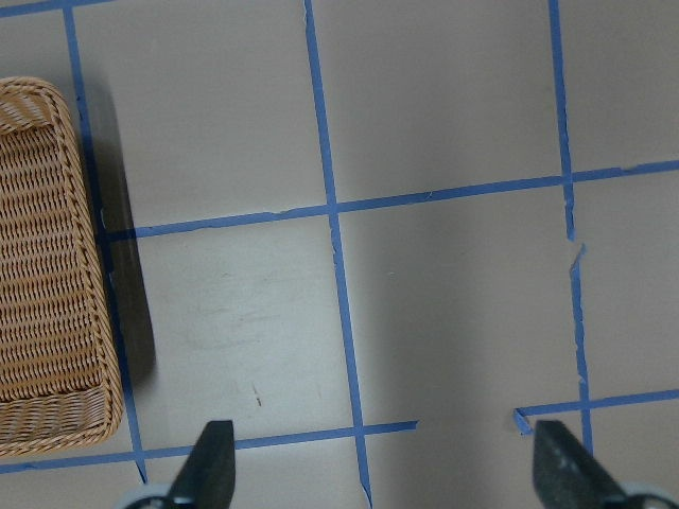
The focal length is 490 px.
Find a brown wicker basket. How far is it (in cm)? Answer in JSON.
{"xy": [59, 375], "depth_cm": 50.9}
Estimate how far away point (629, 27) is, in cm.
48.3
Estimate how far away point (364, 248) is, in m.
0.51
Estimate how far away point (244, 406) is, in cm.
52.4
